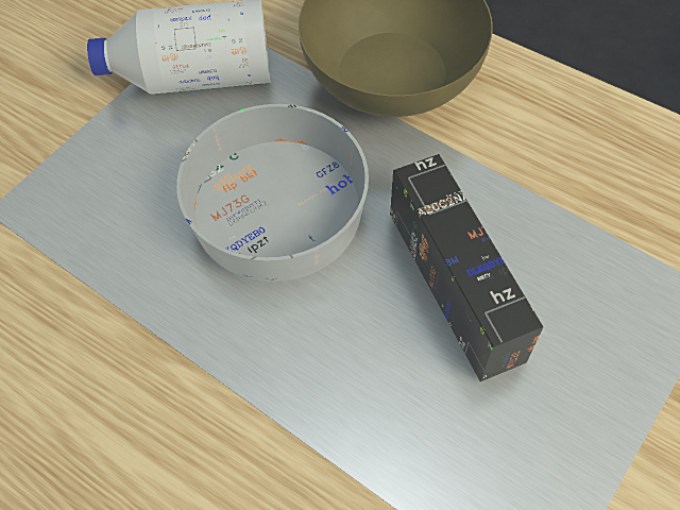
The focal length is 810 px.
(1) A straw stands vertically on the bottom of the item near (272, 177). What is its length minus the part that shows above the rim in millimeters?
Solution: 38mm
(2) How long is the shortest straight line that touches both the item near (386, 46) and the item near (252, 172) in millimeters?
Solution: 19mm
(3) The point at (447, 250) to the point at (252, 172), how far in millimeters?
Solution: 189mm
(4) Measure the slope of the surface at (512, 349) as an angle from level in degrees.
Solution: 90°
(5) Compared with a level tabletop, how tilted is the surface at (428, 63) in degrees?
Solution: 0°
